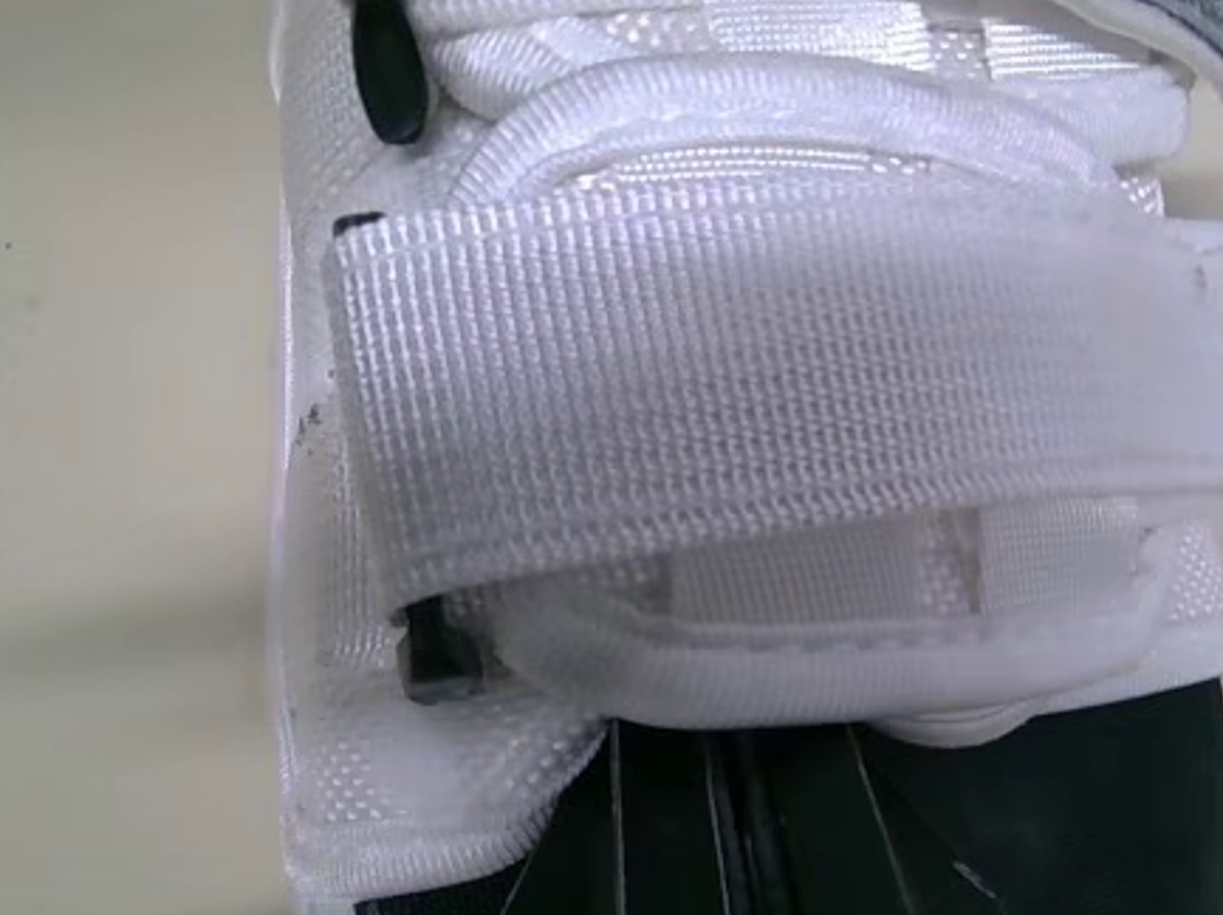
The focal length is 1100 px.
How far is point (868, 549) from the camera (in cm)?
6.9
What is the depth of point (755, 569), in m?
0.068
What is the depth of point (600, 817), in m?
0.072
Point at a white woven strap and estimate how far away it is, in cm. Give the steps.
Location: (586, 379)
Endpoints: (815, 185), (862, 521)
Apparent size = sqrt((862 - 815)**2 + (521 - 185)**2) = 339 px
Real size ~ 2.1 cm
Depth = focal length * real size / apparent size = 1100 * 2.1 / 339 = 6.8 cm
